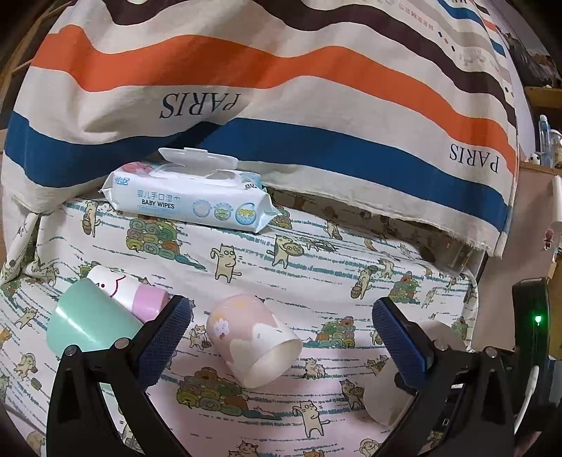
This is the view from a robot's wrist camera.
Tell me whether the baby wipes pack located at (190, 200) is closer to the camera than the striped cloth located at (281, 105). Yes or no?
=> yes
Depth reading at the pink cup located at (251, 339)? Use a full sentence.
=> Seen from the camera, the pink cup located at (251, 339) lies at a depth of 19.0 cm.
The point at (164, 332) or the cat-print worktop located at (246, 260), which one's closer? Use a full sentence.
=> Of the point at (164, 332) and the cat-print worktop located at (246, 260), the one nearer the lens is the point at (164, 332).
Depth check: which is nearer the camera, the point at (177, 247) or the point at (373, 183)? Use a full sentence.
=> Between the point at (177, 247) and the point at (373, 183), the one closer to the camera is the point at (177, 247).
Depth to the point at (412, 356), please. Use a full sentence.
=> The z-distance from the camera to the point at (412, 356) is 6.2 cm.
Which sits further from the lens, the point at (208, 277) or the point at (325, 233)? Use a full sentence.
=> Between the point at (325, 233) and the point at (208, 277), the greater distance from the camera belongs to the point at (325, 233).
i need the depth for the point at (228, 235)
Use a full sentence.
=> Along the camera's viewing axis, the point at (228, 235) is 24.8 cm out.
